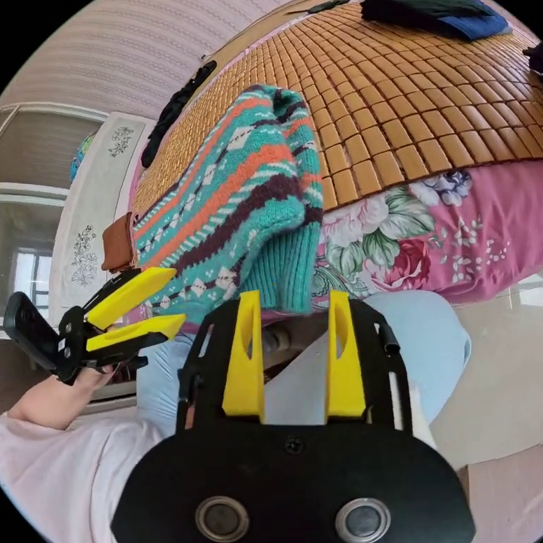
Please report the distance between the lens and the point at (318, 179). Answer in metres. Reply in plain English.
Around 0.21 meters.
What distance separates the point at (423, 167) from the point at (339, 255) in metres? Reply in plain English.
Somewhere around 0.14 meters.
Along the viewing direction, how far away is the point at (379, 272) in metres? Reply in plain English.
0.19 meters, roughly.
